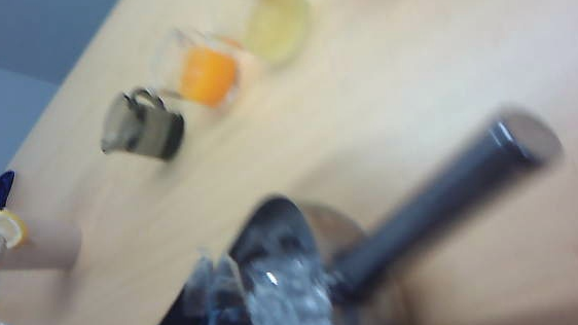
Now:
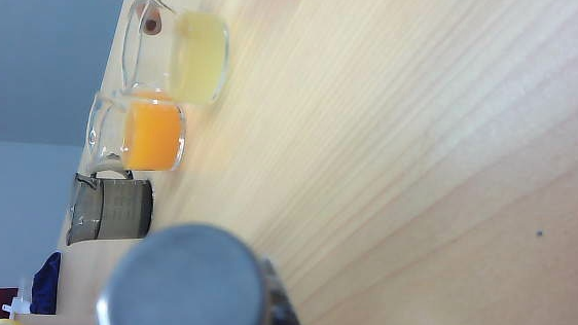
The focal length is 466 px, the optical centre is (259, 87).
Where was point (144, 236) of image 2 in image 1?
[167, 158]
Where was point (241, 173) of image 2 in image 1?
[307, 122]
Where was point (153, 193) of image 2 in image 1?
[186, 126]
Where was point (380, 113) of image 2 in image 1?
[464, 97]
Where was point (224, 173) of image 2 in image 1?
[286, 120]
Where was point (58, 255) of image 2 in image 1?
[11, 174]
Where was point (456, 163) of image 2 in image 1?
hidden
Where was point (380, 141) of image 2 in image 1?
[460, 115]
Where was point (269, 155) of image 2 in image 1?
[344, 112]
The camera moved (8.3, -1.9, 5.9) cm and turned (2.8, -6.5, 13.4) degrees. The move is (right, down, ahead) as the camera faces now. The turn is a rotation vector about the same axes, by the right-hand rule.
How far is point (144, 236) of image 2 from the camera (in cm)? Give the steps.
In image 1: (167, 158)
Lens distortion: small
Without the rotation = (167, 158) rotated by (-2.8, 6.5, -13.4) degrees = (241, 193)
Shift in x = 241 - 144 = 97 px
Pixels from centre = 241 - 259 = -18 px
Depth = (focal length * move right - pixels from centre * move ahead) / shift = (466 * 8.3 - (-18) * 5.9) / 97 = (3867.8 - (-106.2)) / 97 = 3974 / 97 = 41.0 cm
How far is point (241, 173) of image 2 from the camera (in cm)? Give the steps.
In image 1: (307, 122)
Lens distortion: small
Without the rotation = (307, 122) rotated by (-2.8, 6.5, -13.4) degrees = (371, 127)
Shift in x = 371 - 241 = 130 px
Pixels from centre = 371 - 259 = 112 px
Depth = (focal length * move right - pixels from centre * move ahead) / shift = (466 * 8.3 - 112 * 5.9) / 130 = (3867.8 - 660.8) / 130 = 3207 / 130 = 24.7 cm
